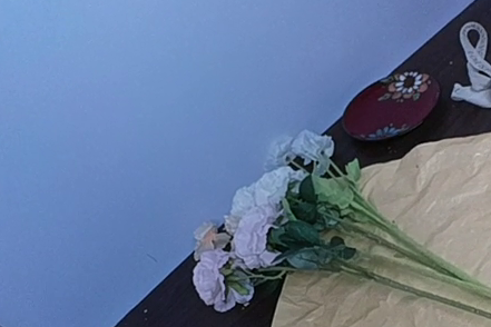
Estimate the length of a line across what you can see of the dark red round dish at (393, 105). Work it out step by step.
True size ≈ 15.4 cm
Edges: (345, 130), (437, 84)
Size in the image = √((437 - 345)² + (130 - 84)²) = 103 px
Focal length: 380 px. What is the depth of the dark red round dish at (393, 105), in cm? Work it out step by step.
Depth = focal length × true size / size in the image = 380 × 15.4 / 103 = 56.8 cm
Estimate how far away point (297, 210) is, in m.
0.454
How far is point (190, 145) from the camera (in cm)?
53.5
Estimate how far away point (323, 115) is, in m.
0.613
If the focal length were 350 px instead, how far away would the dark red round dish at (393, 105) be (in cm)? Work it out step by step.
Depth = focal length × true size / size in the image = 350 × 15.4 / 103 = 52.3 cm
